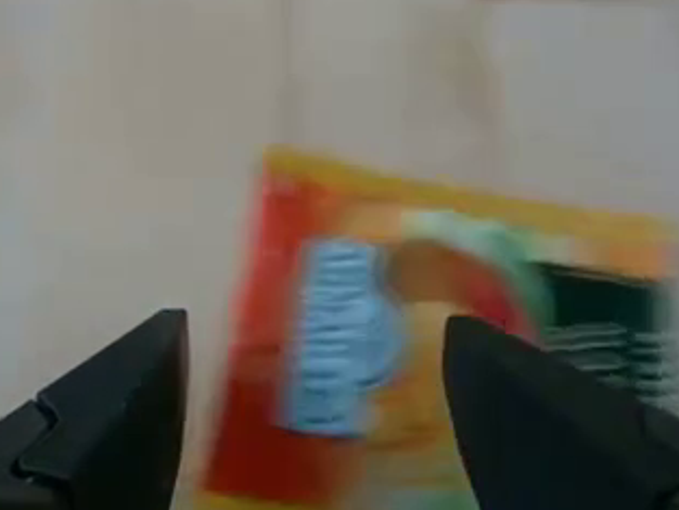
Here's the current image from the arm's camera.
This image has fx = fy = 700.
which farther pixel (343, 445) or pixel (131, 435): pixel (343, 445)
deeper of pixel (378, 493) and pixel (515, 68): pixel (515, 68)
pixel (543, 270)–pixel (378, 493) distance (centimeters): 4.9
